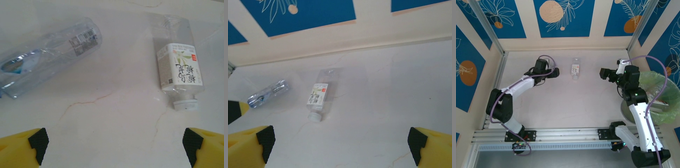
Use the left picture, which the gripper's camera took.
Would the tool's pointing direction hit within 50 mm of the blue label at pixel (30, 61)? Write 1 for yes and 0 for no. -> 0
How deep is the blue label at pixel (30, 61) relative to the fingertips, in the gripper's pointing direction? -> 97 mm.
